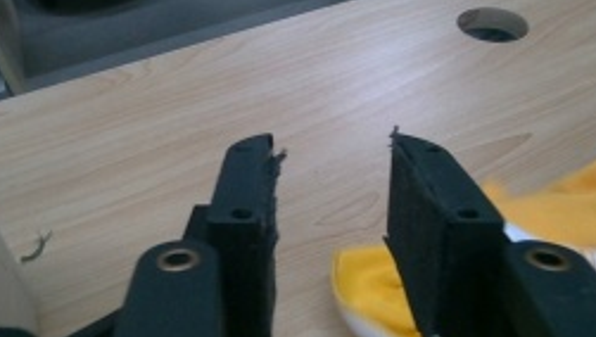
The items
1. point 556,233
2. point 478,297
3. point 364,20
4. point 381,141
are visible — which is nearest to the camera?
point 478,297

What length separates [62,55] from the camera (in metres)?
1.352

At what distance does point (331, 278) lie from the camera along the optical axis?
0.229 metres

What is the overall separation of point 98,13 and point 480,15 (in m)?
1.397

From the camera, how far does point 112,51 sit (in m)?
1.353

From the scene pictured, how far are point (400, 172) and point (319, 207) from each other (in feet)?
0.531

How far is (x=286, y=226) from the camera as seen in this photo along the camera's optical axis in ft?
0.823

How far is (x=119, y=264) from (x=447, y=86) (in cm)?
21.8

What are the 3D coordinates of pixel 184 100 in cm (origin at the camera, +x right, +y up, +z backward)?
(-7.3, 4.3, -32.5)

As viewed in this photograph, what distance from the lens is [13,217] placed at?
262 mm

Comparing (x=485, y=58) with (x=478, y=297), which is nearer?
(x=478, y=297)

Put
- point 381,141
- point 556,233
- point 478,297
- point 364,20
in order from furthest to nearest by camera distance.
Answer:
point 364,20, point 381,141, point 556,233, point 478,297

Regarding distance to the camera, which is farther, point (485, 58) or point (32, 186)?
point (485, 58)

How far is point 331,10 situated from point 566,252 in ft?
1.159

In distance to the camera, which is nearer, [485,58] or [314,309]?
[314,309]

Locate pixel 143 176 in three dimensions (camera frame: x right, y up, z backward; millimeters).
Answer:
(-84, -4, -279)

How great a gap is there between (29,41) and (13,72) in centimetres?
31.1

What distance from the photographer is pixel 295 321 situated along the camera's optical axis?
216mm

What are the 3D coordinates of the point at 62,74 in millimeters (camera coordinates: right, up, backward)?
(-601, 240, -1286)

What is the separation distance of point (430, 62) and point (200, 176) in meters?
0.171

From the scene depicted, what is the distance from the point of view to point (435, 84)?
325 mm

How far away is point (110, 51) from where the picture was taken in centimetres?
135.3

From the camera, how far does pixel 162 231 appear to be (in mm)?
252
